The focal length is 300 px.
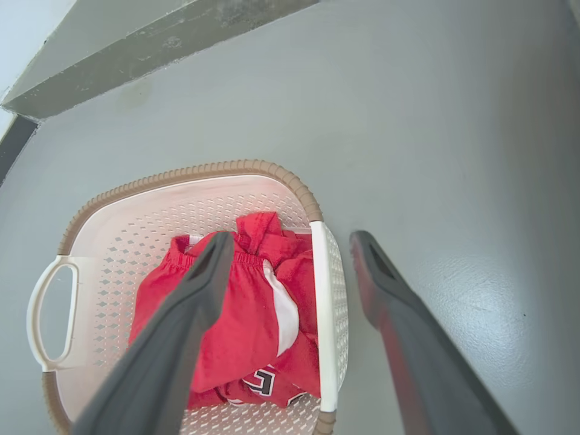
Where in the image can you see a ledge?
[148,54]

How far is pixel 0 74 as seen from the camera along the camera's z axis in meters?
0.651

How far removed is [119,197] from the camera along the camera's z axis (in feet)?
0.841

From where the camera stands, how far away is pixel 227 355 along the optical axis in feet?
0.762

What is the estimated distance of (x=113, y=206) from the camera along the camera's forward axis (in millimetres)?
259

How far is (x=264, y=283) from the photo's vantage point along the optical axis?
9.72 inches

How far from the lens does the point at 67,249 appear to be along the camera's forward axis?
0.843ft
